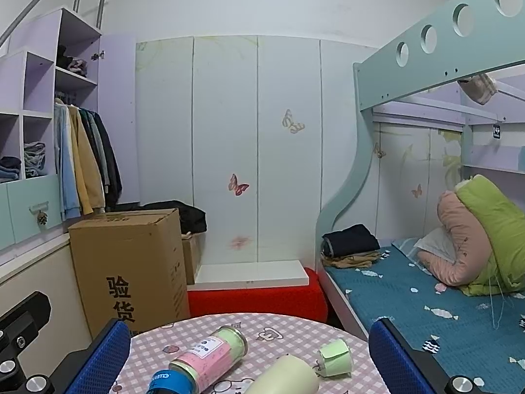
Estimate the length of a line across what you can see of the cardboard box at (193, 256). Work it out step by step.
Physical size ≈ 28.2 cm
Opposite edges: (193, 234), (193, 283)
Apparent size = 283 - 234 = 49 px
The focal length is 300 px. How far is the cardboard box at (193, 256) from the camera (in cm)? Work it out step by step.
Depth = focal length × physical size / apparent size = 300 × 28.2 / 49 = 172.7 cm
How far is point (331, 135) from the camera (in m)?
1.759
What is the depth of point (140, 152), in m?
1.749
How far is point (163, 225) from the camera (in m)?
1.191
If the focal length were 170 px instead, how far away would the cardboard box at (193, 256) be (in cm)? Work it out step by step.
Depth = focal length × physical size / apparent size = 170 × 28.2 / 49 = 97.8 cm
